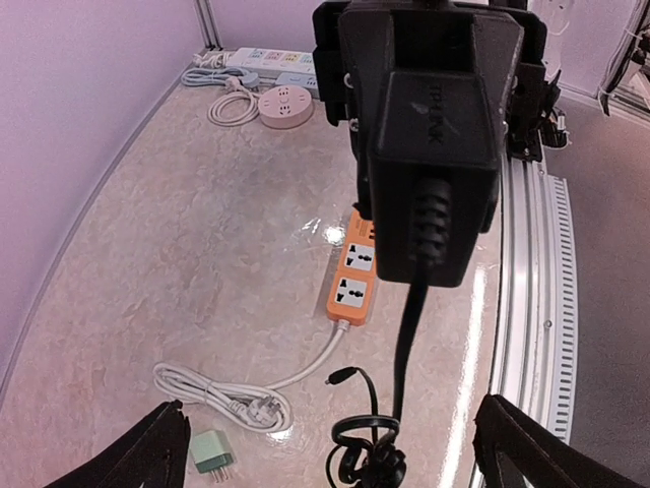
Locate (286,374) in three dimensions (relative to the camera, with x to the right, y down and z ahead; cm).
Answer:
(-4.8, 15.8, 41.6)

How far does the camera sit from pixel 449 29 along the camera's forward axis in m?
0.115

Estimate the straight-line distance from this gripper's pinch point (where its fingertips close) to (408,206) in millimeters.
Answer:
64

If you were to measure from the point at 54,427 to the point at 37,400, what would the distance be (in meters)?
0.059

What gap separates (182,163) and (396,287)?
429mm

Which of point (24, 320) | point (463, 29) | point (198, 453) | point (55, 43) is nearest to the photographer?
point (463, 29)

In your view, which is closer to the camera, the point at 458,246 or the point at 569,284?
the point at 458,246

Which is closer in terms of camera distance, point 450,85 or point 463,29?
point 450,85

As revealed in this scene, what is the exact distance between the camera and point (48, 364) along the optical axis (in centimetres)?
42.4

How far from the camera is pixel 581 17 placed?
52.7cm

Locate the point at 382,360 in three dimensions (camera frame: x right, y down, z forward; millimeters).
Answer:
(68, 141, 419)

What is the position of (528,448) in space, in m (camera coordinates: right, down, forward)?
(0.046, 0.047, 0.064)

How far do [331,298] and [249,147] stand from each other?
326mm

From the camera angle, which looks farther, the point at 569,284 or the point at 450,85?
the point at 569,284

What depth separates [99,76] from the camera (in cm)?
53.9

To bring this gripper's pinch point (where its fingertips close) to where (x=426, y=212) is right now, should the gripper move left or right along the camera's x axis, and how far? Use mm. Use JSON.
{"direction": "right", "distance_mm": 20}

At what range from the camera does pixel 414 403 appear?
0.389 m

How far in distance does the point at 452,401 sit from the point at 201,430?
308 millimetres

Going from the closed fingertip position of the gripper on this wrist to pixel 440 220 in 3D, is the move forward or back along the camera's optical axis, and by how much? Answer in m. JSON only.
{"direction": "back", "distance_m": 0.019}

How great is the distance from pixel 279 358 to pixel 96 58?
62.5 centimetres

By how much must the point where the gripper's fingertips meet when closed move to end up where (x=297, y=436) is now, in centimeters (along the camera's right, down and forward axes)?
(-3.6, 17.3, 28.4)

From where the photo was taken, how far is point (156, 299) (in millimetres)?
474

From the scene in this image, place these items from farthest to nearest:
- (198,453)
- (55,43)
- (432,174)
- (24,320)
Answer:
1. (24,320)
2. (55,43)
3. (198,453)
4. (432,174)

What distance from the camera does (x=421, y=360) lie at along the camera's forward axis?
1.359ft

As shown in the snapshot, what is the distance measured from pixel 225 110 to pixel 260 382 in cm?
52.0

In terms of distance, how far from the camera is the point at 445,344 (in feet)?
1.384

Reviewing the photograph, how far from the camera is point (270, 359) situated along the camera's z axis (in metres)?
0.426
